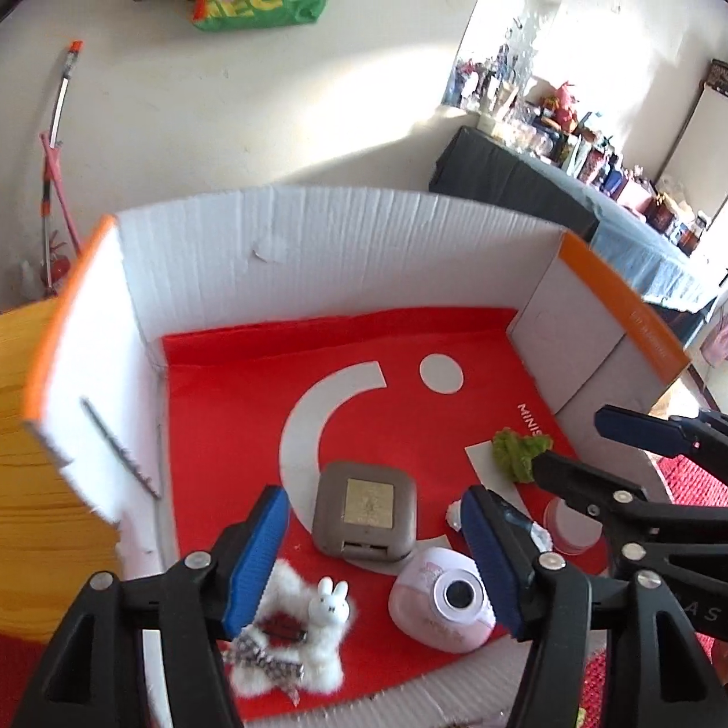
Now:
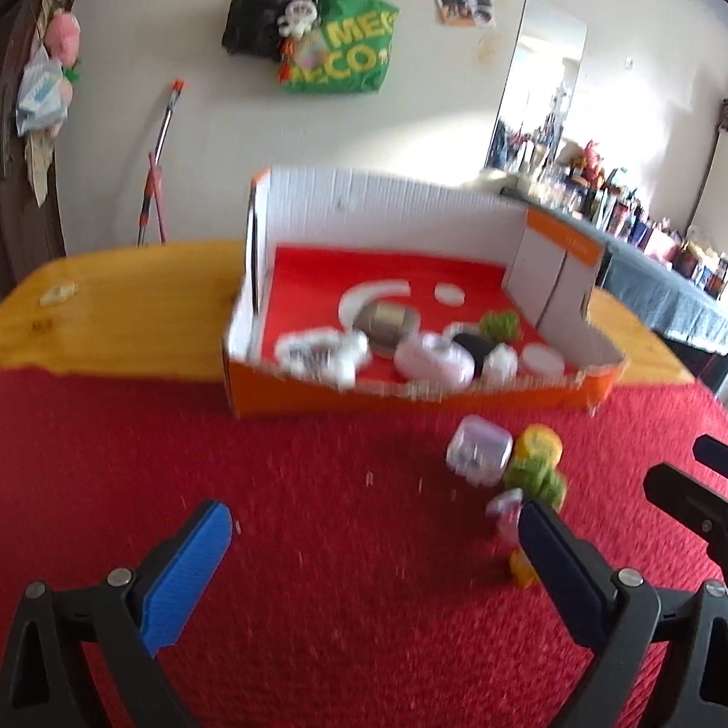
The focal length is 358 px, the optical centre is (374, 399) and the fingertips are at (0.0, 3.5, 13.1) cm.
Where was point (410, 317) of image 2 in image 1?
[401, 508]
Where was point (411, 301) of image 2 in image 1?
[389, 411]
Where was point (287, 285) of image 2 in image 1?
[192, 405]
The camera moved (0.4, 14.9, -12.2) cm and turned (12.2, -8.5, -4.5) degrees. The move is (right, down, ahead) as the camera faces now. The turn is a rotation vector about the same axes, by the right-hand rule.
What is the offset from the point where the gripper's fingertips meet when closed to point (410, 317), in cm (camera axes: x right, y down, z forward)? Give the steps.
Match in image 1: (401, 508)
Lens distortion: small
Corrected for the turn = (401, 508) rotated by (-12.2, 8.5, 4.5) degrees = (448, 607)
Disparity in y = 607 − 317 = 290 px
Pixels from centre = 607 − 399 = 208 px
Depth = (focal length × move down − pixels from centre × move ahead) / disparity = (358 × 14.9 − 208 × (-12.2)) / 290 = (5334.2 − (-2537.6)) / 290 = 7871.8 / 290 = 27.1 cm
Right of the camera = (x − centre x) × depth / focal length = (410 − 374) × 27.1 / 358 = 2.7 cm
Down from the camera = (y − centre y) × depth / focal length = (317 − 399) × 27.1 / 358 = -6.2 cm
From the fingertips = (right, down, depth) − fingertips = (2.7, -6.2, 27.1) − (0.0, 3.5, 13.1) = (2.7, -9.7, 14.0) cm
If I closed now, would that point be between the fingertips? no
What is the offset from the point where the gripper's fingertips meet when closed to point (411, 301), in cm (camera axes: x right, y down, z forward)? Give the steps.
Match in image 1: (389, 411)
Lens distortion: small
Corrected for the turn = (389, 411) rotated by (-12.2, 8.5, 4.5) degrees = (440, 493)
Disparity in y = 493 − 301 = 192 px
Pixels from centre = 493 − 399 = 94 px
Depth = (focal length × move down − pixels from centre × move ahead) / disparity = (358 × 14.9 − 94 × (-12.2)) / 192 = (5334.2 − (-1146.8)) / 192 = 6481 / 192 = 33.8 cm
Right of the camera ≈ 3.6 cm
Down from the camera ≈ -9.5 cm
From the fingertips = (right, down, depth) − fingertips = (3.6, -9.5, 33.8) − (0.0, 3.5, 13.1) = (3.6, -13.0, 20.7) cm
If I closed now, would that point be between the fingertips? no
